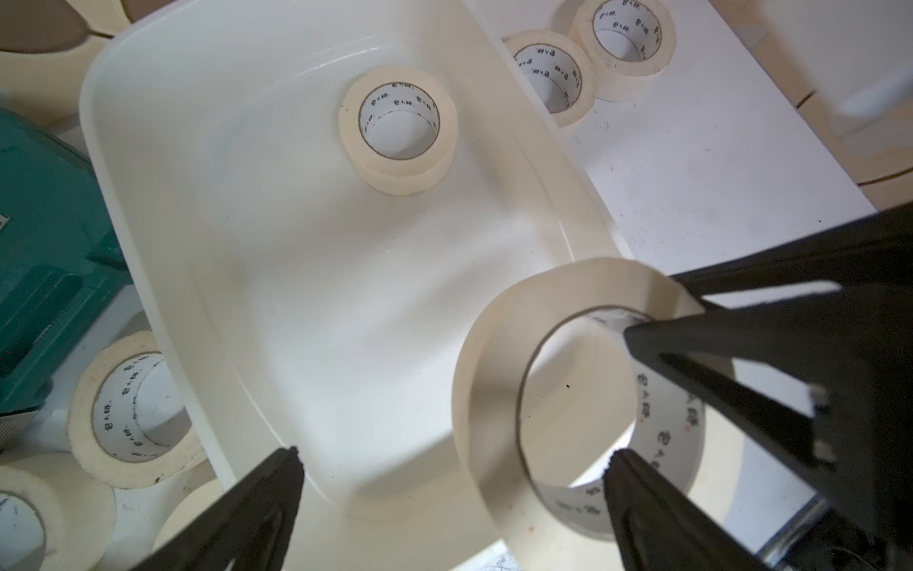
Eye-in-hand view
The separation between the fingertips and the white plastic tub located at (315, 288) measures 0.264 metres.
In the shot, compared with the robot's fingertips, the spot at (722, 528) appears lower.
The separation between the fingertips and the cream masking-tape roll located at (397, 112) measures 0.353 metres.
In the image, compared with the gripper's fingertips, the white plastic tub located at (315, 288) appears higher.
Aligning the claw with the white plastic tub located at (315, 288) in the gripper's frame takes 0.138 metres left and 0.058 metres down.
